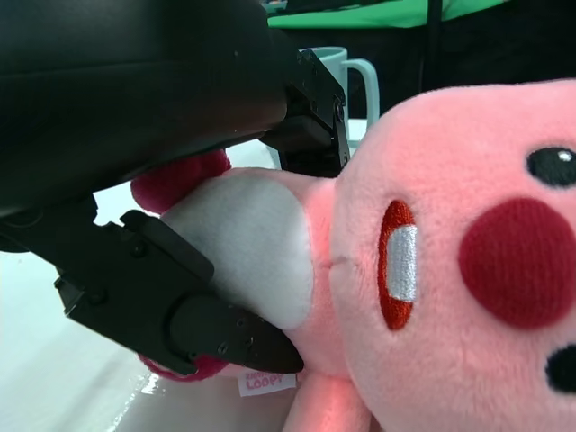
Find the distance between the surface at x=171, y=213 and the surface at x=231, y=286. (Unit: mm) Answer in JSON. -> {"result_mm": 29}
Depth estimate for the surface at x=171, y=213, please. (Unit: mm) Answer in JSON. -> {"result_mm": 105}
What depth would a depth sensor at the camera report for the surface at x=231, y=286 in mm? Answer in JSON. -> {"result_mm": 95}
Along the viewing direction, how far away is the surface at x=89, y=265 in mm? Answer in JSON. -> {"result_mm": 75}
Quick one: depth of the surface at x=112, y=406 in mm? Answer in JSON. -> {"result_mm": 151}
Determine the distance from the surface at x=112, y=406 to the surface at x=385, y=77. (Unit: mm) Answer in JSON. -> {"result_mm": 715}
